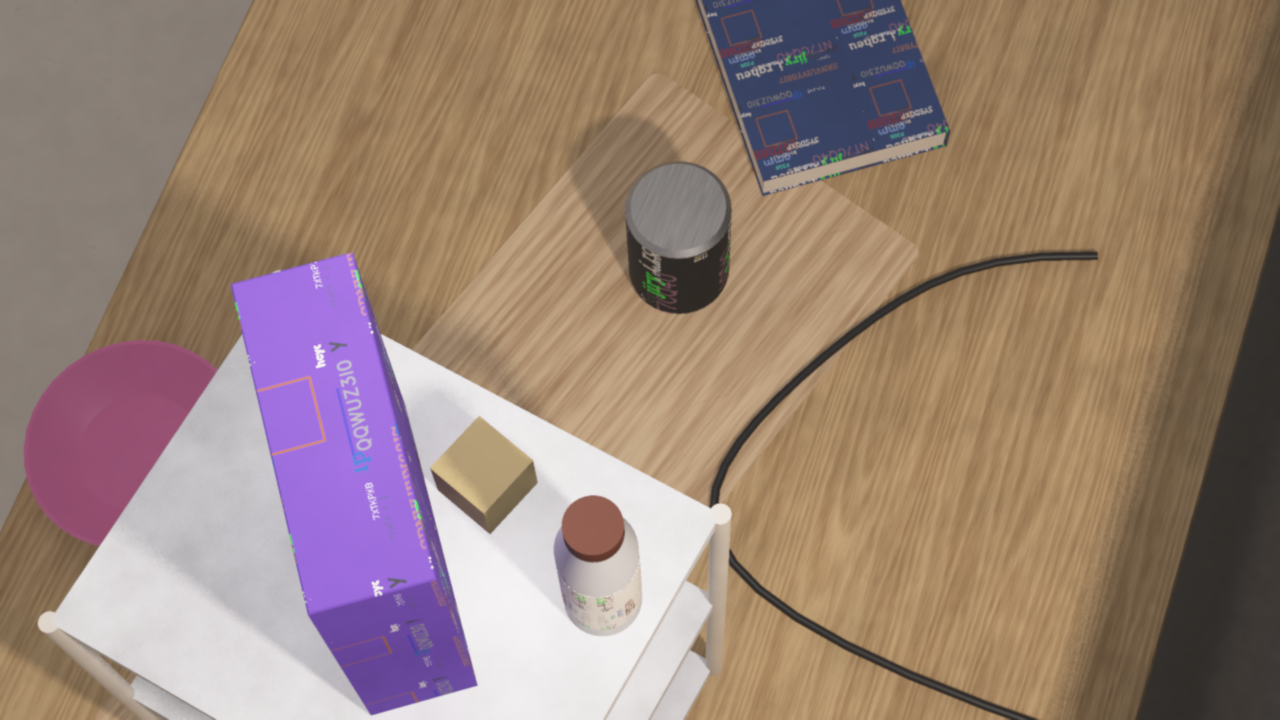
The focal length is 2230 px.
What distance is the plate at (108, 430) from the camera at? Answer in cm. Round it. Number only.
Answer:
161
what's the real distance the box at (352, 485) to the plate at (108, 430)
Answer in cm. Round it. Number only.
Answer:
66
What is the depth value of the spot at (319, 704)? Answer in cm. Round it. Number only.
Answer:
117
Looking at this photo, is the box at (352, 485) or the can at (678, 237) farther from where the picture was taken?
Answer:
can
Do you think the spot at (204, 443) or the spot at (906, 541) is closer to the camera?
Answer:
spot at (204, 443)
